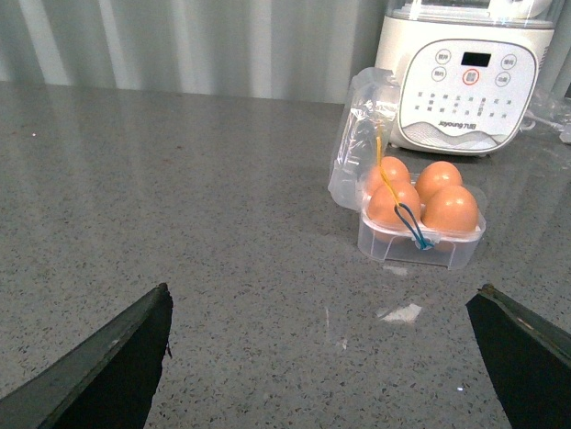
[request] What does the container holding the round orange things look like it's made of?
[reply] Clear plastic
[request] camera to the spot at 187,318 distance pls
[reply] 24.7 cm
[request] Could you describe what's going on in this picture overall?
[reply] A dark speckled tabletop stretches across the view, with a clear container of round orange items and some clear plastic wrapping toward the right. Behind it stands a white appliance with a panel of buttons, and the dark tips of a gripper show at the lower left and right. A pale wall with vertical grooves is in the background.
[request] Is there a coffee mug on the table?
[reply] No, there isn't a coffee mug in view.
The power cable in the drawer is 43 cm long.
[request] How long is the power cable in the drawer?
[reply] 43 cm
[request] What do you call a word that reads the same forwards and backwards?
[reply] A word that reads the same both ways is called a palindrome.
